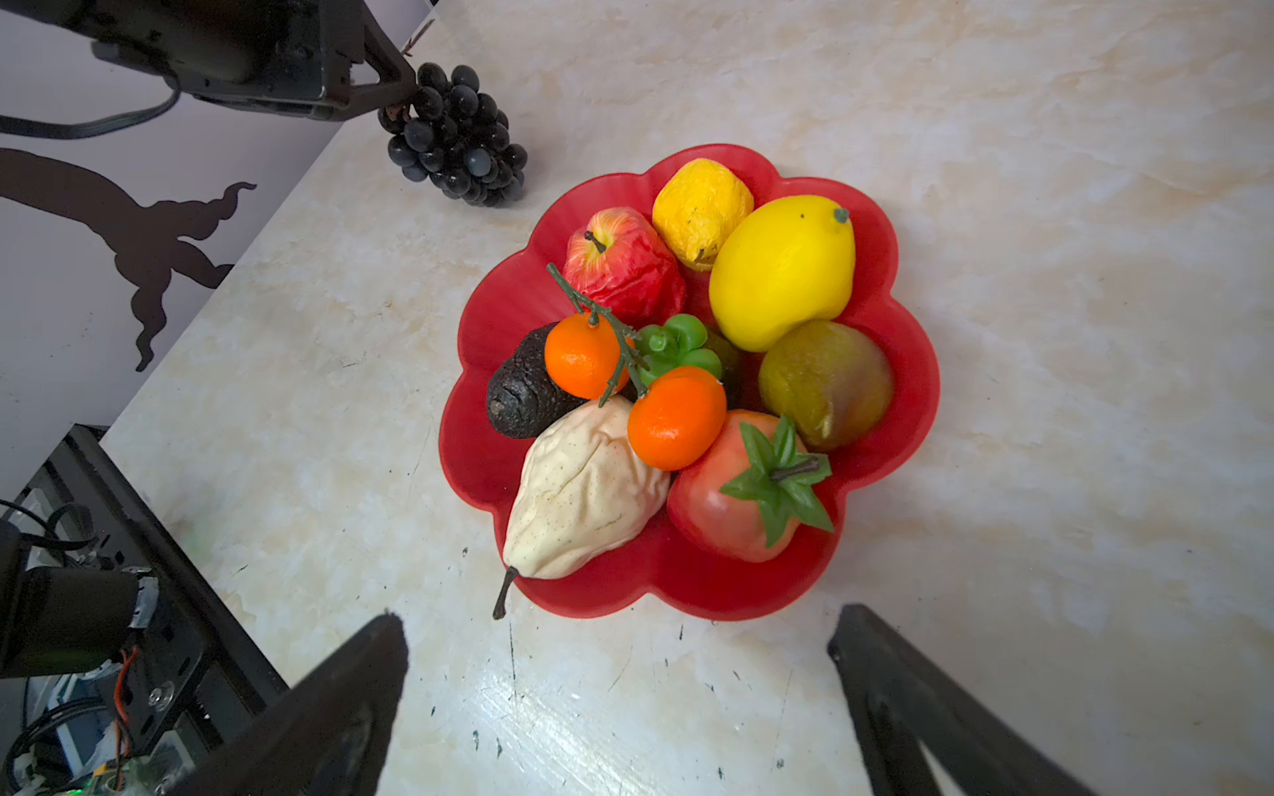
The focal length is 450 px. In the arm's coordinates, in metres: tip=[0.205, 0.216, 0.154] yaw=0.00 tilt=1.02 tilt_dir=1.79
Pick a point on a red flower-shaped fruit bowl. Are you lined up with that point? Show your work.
Red flower-shaped fruit bowl: at (476, 448)
Spot straight below the gripper: (727, 648)
Gap right in the image ≈ -0.125 m
Gap up in the image ≈ 0.093 m
Image right, in the arm's axes = (cos(yaw), sin(yaw)) = (cos(0.00), sin(0.00)) = (1.000, 0.000)
Image up, in the arm's axes = (-sin(yaw), cos(yaw)) = (0.000, 1.000)
Move = gap right × image right + gap up × image up = -0.125 × (1.000, 0.000) + 0.093 × (0.000, 1.000) = (-0.125, 0.093) m
New position = tip + move = (0.205, 0.216) + (-0.125, 0.093) = (0.080, 0.309) m
Distance to move = √((-0.125)² + 0.093²) = 0.156 m
Lined up (within 0.02 m)? 0.156 ≥ 0.02, so no
